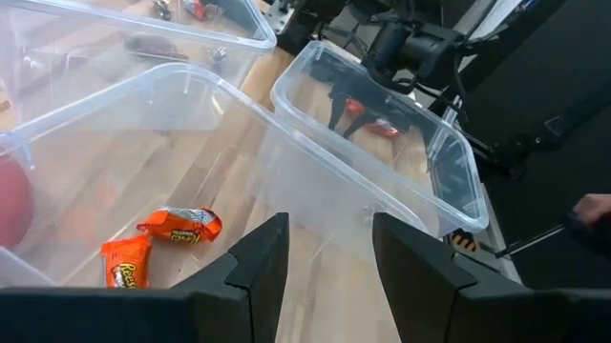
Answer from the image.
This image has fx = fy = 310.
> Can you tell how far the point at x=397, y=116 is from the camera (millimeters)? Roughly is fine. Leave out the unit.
459
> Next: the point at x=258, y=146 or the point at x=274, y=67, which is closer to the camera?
point at x=258, y=146
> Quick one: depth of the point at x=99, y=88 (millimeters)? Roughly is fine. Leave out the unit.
376
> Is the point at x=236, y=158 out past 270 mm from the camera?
yes
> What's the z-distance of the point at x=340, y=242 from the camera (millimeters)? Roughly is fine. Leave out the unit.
400
